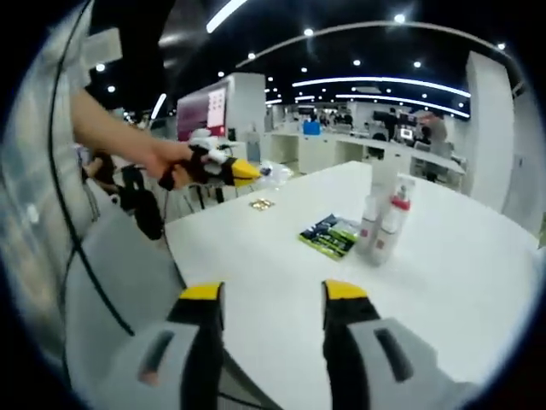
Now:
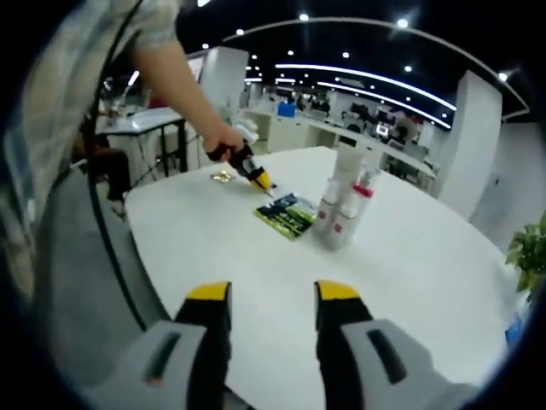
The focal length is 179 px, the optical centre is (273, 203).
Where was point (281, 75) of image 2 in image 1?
[300, 93]
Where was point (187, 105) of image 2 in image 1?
moved
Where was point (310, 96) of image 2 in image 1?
[331, 111]
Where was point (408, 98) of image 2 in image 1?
[424, 95]
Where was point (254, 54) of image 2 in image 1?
[270, 76]
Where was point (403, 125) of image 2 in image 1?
[425, 124]
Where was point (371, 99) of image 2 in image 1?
[390, 103]
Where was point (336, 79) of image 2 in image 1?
[352, 88]
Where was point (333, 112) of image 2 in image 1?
[356, 123]
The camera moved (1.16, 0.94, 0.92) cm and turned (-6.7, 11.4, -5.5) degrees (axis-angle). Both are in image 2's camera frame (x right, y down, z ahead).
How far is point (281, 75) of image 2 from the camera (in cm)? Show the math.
Match in image 1: (300, 93)
Lens distortion: too large to triangulate
Estimated depth ≈ 467.9 cm
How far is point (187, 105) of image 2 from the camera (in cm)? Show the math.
Match in image 1: it moved, so can't triangulate
Estimated depth ≈ 28.6 cm
